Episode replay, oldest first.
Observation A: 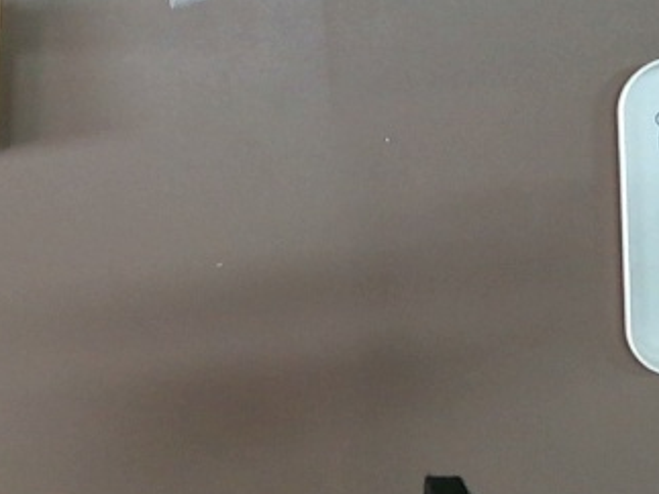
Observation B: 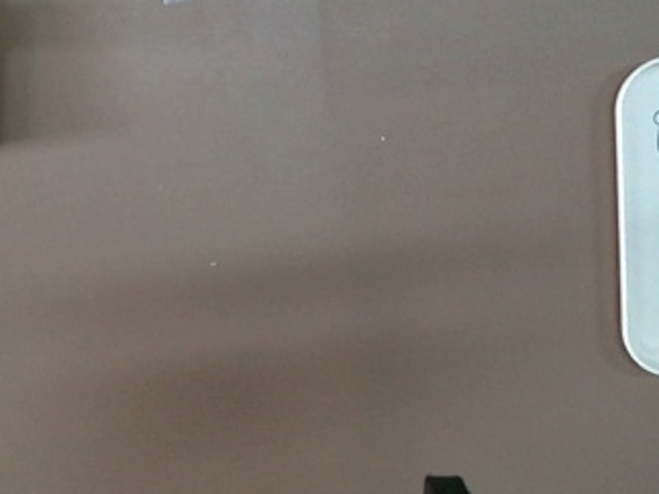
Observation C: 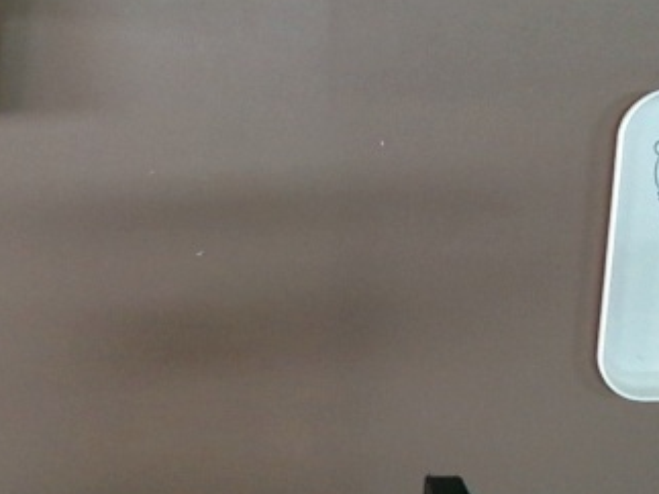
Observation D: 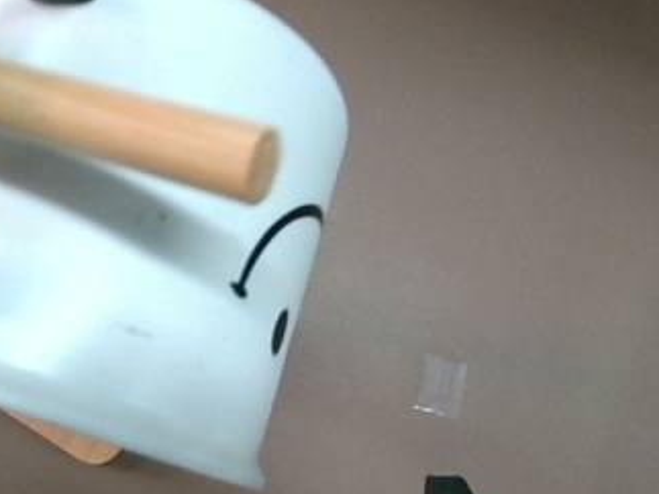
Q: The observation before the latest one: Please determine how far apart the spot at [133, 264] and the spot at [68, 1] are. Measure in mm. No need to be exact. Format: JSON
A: {"estimate_mm": 180}
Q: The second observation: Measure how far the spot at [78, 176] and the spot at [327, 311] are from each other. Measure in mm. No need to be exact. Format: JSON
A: {"estimate_mm": 195}
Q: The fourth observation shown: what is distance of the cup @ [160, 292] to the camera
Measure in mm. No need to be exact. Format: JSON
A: {"estimate_mm": 128}
